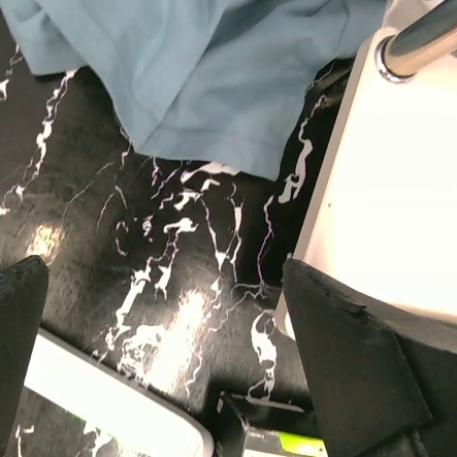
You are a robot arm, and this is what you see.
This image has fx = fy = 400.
Which gripper side, right or left, should face the steel leg near x=450, y=19 for a sideways push, as the camera sees it?
A) left
B) right
=> B
If every pixel's y were replaced by height minus y, which side would the steel leg near x=450, y=19 land on, right or left?
A) left
B) right
=> B
